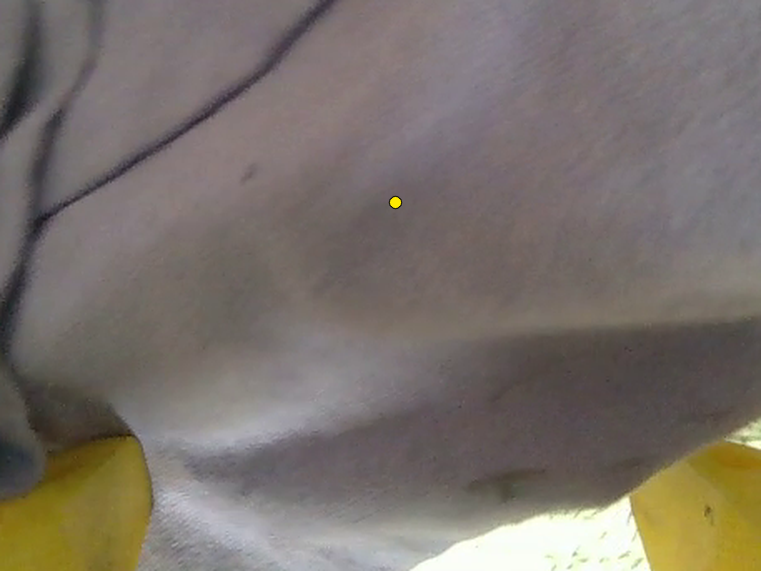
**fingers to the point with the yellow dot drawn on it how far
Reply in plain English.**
Close to 40 mm.

